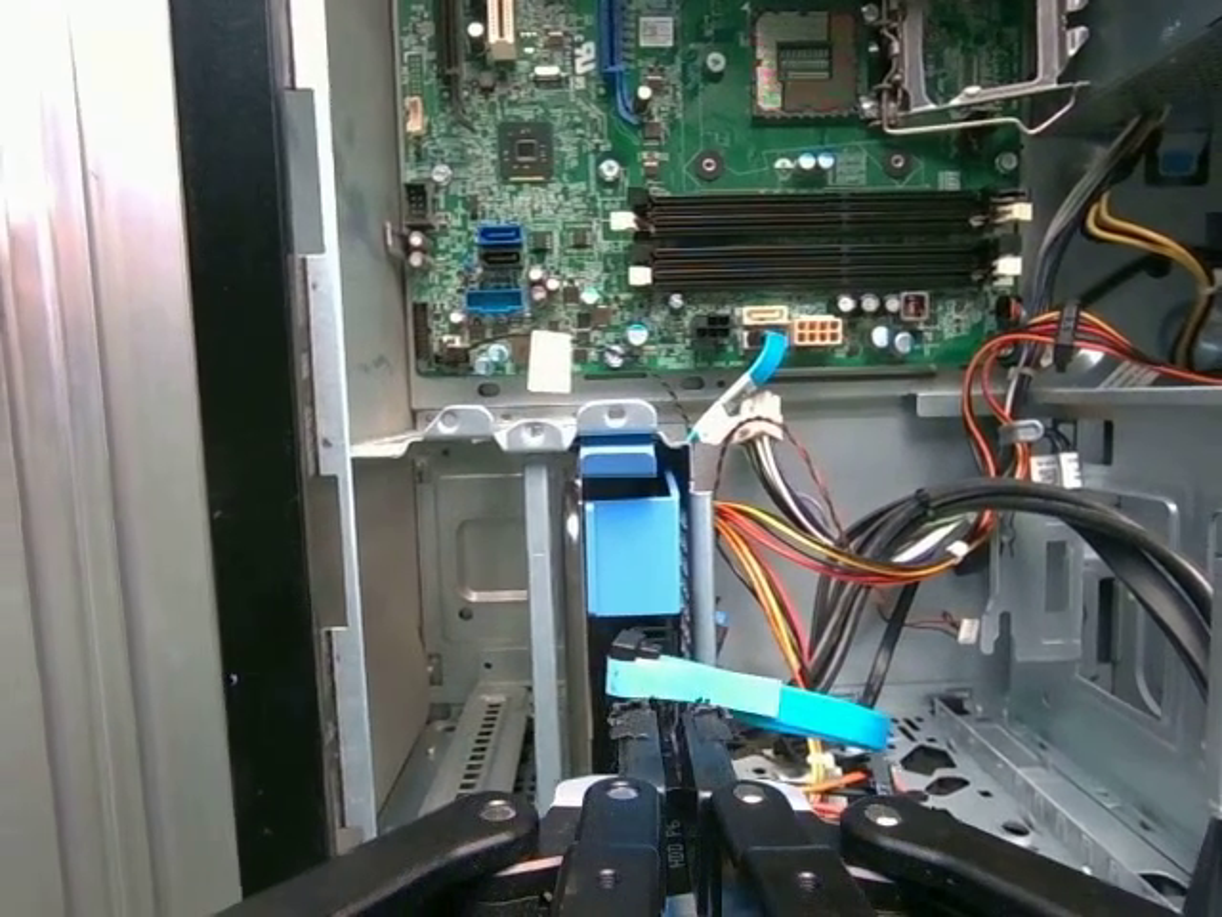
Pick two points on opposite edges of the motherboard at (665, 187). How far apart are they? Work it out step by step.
True size ≈ 23.9 cm
Edges: (405, 187), (1012, 187)
Size in the image = 1012 − 405 = 607 px
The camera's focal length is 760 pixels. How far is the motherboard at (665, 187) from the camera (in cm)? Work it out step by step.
Distance from the camera = focal length × true size / size in the image = 760 × 23.9 / 607 = 29.9 cm
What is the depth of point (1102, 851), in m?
0.21
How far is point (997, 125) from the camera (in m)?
0.28
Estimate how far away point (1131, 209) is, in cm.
31.1
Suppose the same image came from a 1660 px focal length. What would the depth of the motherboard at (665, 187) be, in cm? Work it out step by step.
Distance from the camera = focal length × true size / size in the image = 1660 × 23.9 / 607 = 65.4 cm
